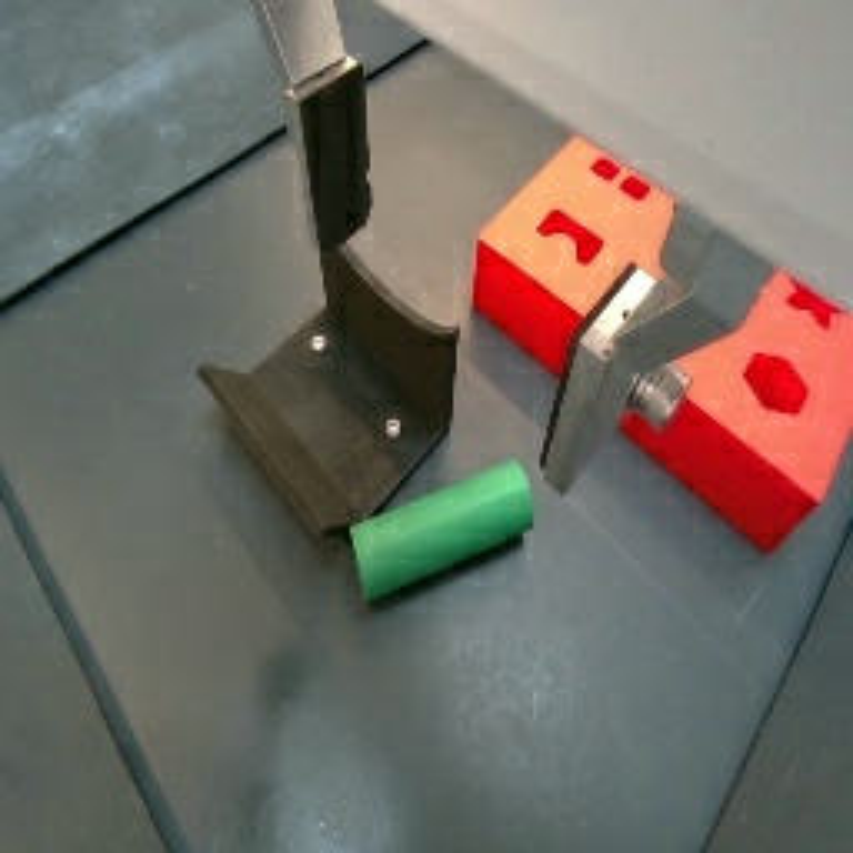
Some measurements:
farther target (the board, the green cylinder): The board
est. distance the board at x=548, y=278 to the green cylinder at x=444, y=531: 145 millimeters
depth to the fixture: 349 millimeters
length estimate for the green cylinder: 101 millimeters
